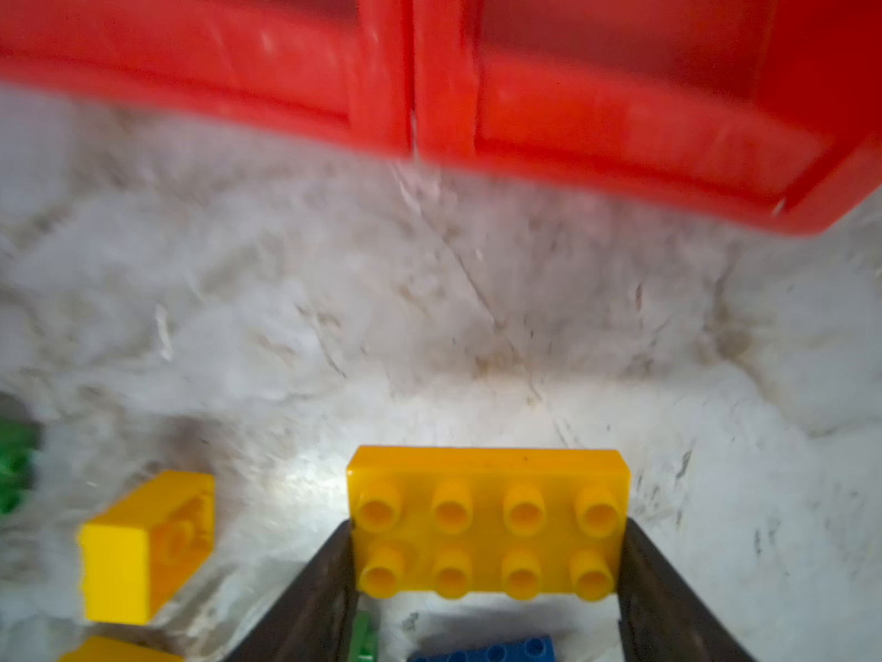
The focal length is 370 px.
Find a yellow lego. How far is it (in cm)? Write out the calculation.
Location: (508, 520)
Opposite edges: (353, 521), (624, 525)
Apparent span = √((624 - 353)² + (525 - 521)²) = 271 px
Actual span ≈ 6.0 cm
Distance from the camera = focal length · actual span / apparent span = 370 · 6.0 / 271 = 8.2 cm
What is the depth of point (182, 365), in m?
0.139
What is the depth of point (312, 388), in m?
0.142
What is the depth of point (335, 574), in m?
0.077
